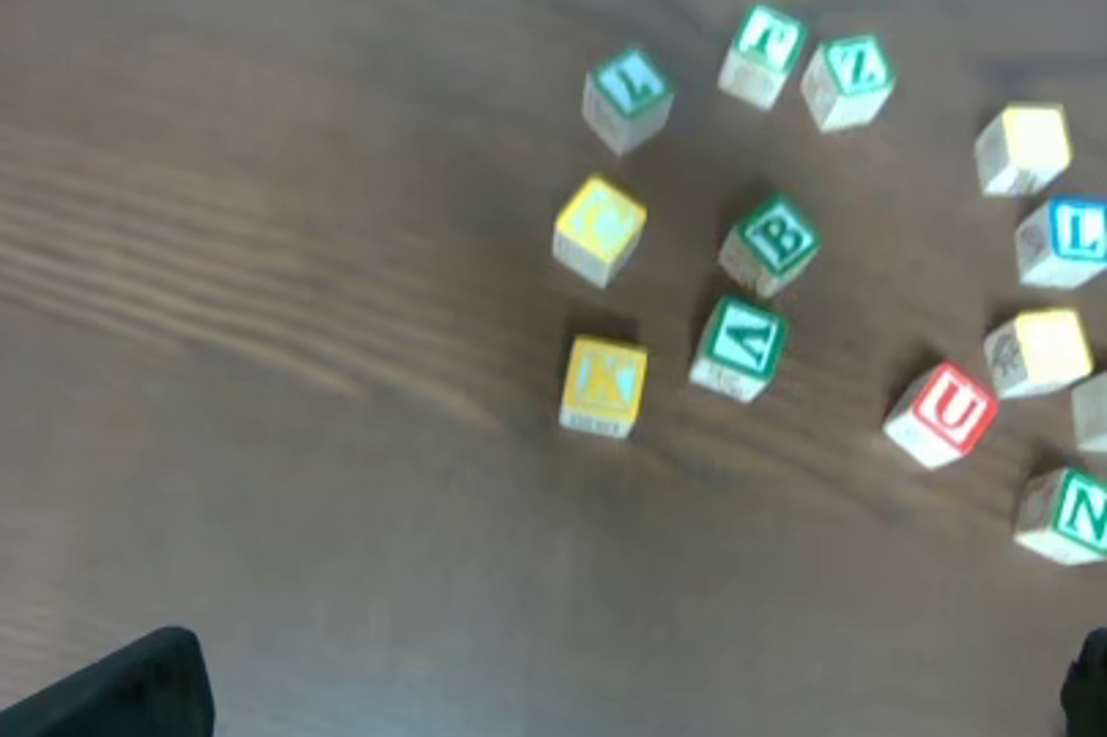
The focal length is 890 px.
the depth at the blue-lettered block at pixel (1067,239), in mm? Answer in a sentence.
From where the picture was taken, the blue-lettered block at pixel (1067,239) is about 406 millimeters away.
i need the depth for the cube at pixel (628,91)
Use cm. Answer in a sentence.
From where the picture was taken, the cube at pixel (628,91) is about 39.8 centimeters away.
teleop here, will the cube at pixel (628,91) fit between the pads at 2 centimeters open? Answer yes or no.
No
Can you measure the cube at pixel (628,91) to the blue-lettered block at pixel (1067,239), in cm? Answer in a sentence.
The blue-lettered block at pixel (1067,239) lies at a distance from the cube at pixel (628,91) of about 21.1 centimeters.
